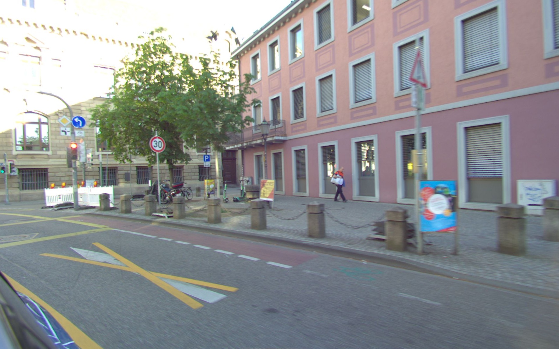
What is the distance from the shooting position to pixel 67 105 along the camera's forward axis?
26.3 metres

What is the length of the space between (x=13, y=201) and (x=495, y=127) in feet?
107

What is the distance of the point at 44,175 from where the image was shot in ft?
101

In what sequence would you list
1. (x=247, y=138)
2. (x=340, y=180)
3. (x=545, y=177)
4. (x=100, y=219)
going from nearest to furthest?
(x=545, y=177)
(x=100, y=219)
(x=340, y=180)
(x=247, y=138)

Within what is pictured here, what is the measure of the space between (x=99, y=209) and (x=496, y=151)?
15.3 metres

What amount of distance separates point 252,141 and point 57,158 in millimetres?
18088

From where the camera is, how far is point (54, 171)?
25673 millimetres

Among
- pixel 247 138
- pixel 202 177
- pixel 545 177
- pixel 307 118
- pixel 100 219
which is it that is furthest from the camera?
pixel 202 177

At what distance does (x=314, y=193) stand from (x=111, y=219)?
10070mm

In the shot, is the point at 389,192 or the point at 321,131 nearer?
the point at 389,192

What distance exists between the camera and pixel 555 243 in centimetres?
563

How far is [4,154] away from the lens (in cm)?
2387

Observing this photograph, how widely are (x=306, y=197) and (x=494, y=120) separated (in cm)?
981

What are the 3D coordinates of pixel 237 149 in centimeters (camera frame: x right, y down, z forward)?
(-290, -182, 2247)

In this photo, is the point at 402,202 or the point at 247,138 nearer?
the point at 402,202

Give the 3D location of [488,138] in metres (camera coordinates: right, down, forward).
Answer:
(7.02, -1.11, 9.58)

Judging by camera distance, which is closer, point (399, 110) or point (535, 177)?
point (535, 177)

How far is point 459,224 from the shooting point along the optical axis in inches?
190

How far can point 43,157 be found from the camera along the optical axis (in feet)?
83.1

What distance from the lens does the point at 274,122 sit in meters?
20.0

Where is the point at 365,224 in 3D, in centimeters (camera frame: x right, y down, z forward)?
(267, 147, 864)

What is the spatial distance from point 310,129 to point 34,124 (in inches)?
1152

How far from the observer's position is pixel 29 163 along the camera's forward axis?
973 inches
